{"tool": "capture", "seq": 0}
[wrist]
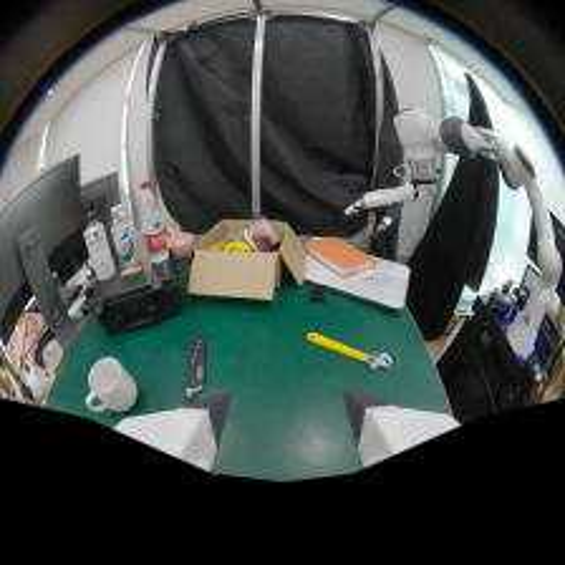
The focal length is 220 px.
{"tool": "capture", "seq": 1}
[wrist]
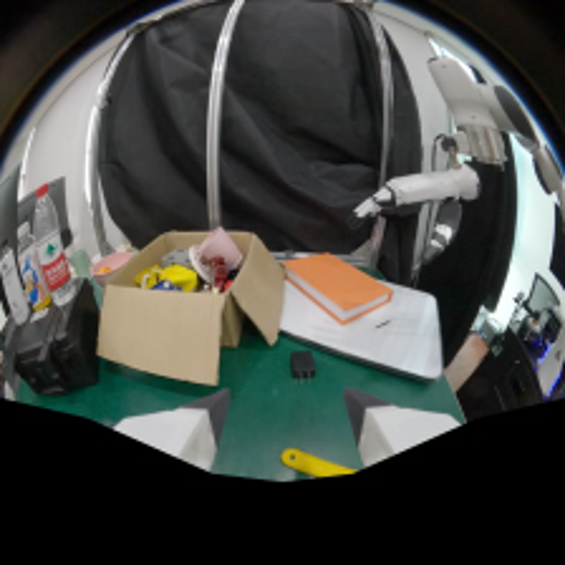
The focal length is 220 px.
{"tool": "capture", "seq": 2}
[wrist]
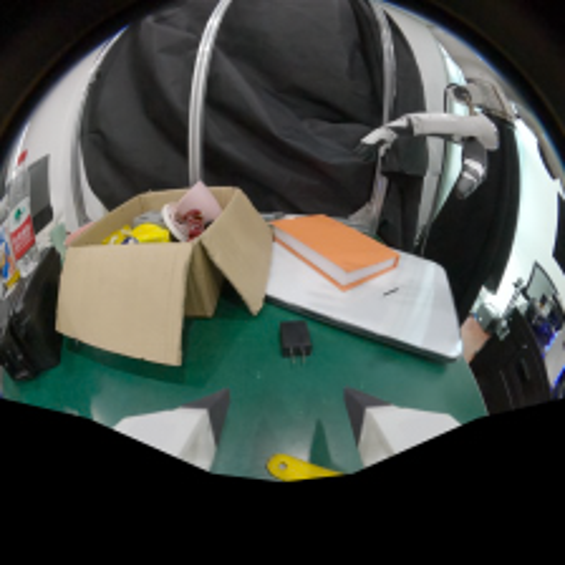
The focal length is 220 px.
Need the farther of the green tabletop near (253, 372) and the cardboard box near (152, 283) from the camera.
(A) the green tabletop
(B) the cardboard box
A
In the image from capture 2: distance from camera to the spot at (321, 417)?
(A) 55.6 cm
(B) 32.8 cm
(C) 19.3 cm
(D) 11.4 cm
C
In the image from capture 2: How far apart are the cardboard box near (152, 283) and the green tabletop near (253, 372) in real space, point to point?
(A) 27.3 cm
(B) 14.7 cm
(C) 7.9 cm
B
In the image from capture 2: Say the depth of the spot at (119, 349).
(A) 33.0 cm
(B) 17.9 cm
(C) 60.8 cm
B
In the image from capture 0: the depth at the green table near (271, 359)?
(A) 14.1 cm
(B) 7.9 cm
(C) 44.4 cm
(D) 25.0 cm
C
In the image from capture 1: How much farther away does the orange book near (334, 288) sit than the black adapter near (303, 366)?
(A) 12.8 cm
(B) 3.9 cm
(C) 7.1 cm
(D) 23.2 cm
A
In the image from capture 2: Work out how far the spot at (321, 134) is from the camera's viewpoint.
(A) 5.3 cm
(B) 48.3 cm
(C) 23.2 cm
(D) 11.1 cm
B
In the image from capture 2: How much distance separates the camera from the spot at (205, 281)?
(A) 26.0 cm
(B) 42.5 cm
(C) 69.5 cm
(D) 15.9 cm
A
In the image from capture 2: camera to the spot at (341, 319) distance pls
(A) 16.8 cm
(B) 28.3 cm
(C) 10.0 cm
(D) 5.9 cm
B
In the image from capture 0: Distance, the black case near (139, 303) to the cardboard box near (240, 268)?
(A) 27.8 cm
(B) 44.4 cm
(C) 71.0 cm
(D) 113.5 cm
A
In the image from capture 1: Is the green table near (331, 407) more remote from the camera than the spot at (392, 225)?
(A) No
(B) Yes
A
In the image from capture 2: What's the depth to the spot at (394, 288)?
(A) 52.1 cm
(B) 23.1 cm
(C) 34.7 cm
C
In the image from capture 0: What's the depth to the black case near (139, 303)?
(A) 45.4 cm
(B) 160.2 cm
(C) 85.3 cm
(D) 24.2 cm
A
